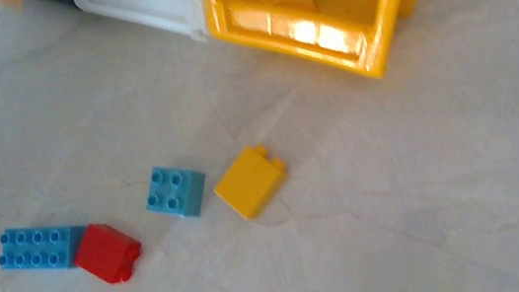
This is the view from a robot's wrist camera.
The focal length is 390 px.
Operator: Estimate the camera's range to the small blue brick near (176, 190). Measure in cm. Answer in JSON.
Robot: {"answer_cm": 26.2}
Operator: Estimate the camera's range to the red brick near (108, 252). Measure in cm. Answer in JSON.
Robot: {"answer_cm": 27.5}
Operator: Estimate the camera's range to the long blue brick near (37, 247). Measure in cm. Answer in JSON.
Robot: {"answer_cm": 28.5}
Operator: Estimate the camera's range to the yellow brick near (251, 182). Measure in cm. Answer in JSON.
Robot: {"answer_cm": 25.3}
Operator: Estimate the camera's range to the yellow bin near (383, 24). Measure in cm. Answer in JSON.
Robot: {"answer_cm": 20.5}
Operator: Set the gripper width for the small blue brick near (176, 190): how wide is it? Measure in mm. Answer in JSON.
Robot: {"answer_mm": 35}
